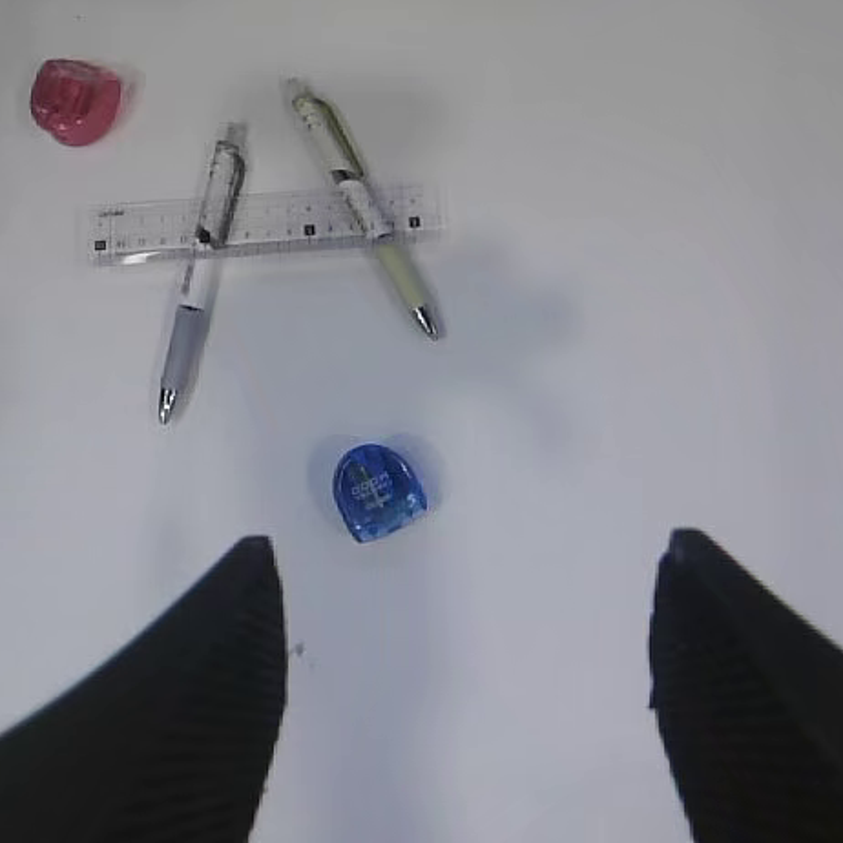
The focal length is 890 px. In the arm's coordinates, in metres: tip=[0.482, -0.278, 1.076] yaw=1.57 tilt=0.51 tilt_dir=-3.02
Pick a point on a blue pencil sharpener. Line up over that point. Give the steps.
Blue pencil sharpener: pixel (380, 497)
Where the gripper would land: (494, 475)
Offset right in the image: about -0.049 m
Offset up in the image: about -0.009 m
Image right, in the arm's axes = (cos(yaw), sin(yaw)) = (cos(1.57), sin(1.57)) = (0.001, 1.000)
Image up, in the arm's axes = (-sin(yaw), cos(yaw)) = (-1.000, 0.001)
Move = offset right * image right + offset up * image up = -0.049 * (0.001, 1.000) + (-0.009) * (-1.000, 0.001) = (0.009, -0.049) m
Target = tip + move = (0.482, -0.278) + (0.009, -0.049) = (0.491, -0.327) m
Distance to move = sqrt(0.009^2 + (-0.049)^2) = 0.050 m
Lined up before the move (within 0.02 m)? 0.050 >= 0.02, so no
